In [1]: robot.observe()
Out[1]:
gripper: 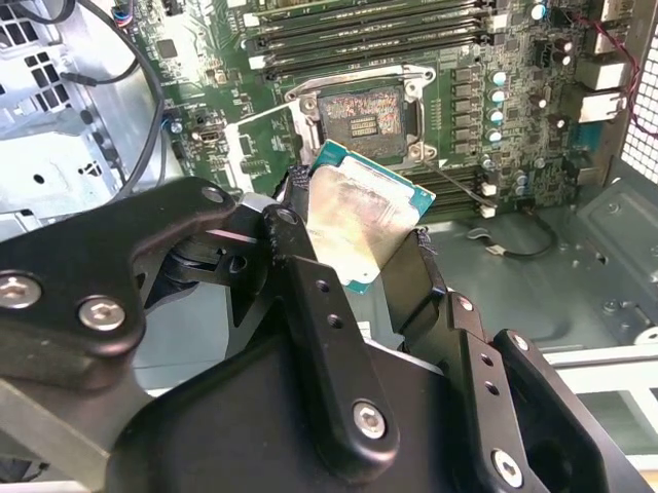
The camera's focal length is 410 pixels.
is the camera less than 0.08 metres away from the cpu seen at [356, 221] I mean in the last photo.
No
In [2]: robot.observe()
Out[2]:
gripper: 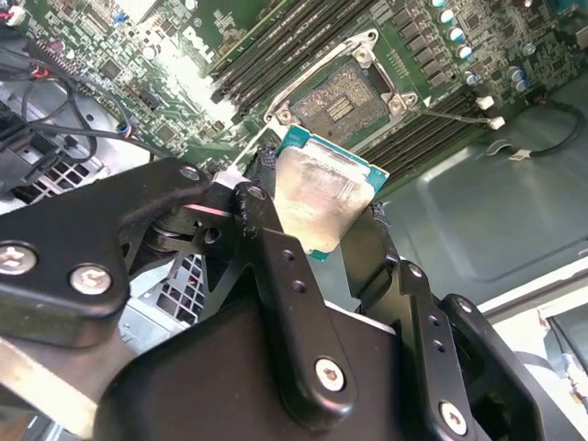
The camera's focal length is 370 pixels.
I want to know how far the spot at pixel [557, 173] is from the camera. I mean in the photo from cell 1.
0.311 metres
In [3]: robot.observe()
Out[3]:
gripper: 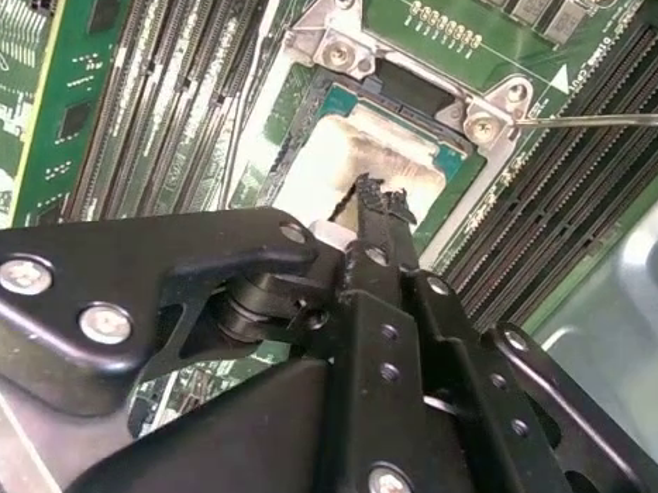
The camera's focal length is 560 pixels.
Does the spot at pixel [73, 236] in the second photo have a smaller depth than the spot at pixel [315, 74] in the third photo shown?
Yes
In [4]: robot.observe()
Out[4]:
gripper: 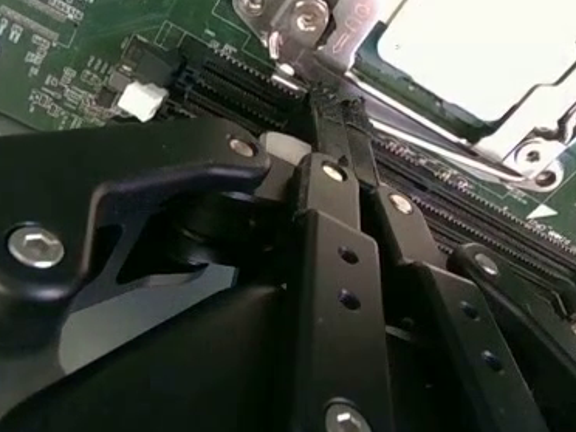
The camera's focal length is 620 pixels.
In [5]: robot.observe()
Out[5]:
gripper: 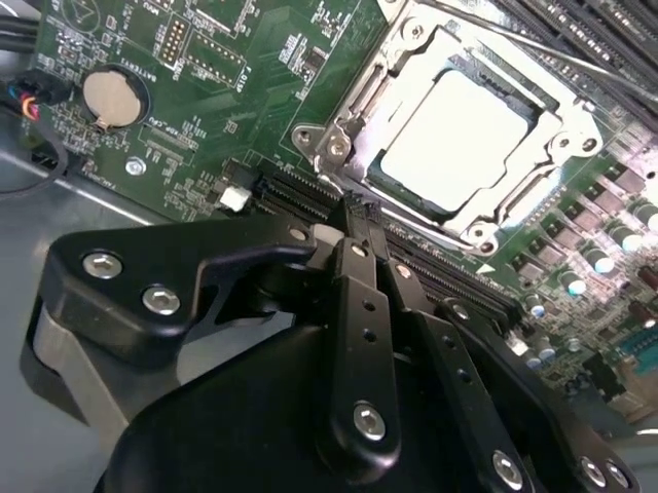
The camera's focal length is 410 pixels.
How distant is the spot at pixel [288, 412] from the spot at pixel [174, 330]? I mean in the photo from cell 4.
0.019 metres
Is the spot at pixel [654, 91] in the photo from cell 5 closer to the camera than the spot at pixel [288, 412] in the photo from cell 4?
No
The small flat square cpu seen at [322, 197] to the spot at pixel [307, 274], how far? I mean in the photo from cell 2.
0.067 metres
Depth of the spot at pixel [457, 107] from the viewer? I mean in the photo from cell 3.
0.161 metres
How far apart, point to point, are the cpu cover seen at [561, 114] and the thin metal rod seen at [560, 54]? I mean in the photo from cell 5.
0.022 metres
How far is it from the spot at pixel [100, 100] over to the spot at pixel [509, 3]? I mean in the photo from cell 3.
0.114 metres
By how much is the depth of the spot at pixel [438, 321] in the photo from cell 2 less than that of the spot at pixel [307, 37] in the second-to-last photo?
0.047 metres
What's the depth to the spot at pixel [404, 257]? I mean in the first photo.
0.146 metres
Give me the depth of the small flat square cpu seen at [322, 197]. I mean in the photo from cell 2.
0.147 metres
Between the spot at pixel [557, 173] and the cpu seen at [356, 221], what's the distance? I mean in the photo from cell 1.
0.240 metres
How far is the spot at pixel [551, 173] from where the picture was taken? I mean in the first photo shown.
0.312 metres
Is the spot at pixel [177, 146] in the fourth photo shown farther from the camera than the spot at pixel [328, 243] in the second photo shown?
No
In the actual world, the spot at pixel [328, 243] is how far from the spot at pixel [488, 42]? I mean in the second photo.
0.202 metres
